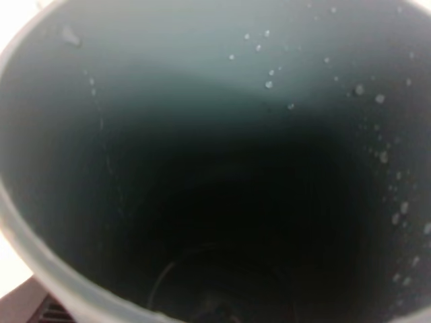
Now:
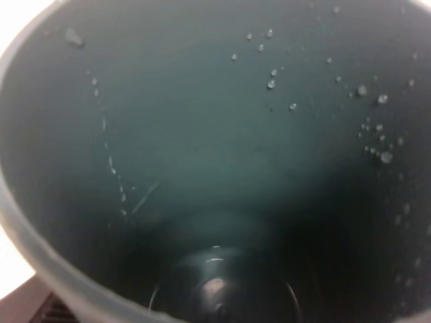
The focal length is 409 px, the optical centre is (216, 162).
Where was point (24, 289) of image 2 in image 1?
on the gripper
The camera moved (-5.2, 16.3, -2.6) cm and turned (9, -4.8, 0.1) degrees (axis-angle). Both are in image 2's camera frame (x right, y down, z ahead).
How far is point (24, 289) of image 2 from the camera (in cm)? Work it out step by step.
Same point in image 1: it moves with the camera, so can't triangulate
Depth by eye ≈ 8.4 cm
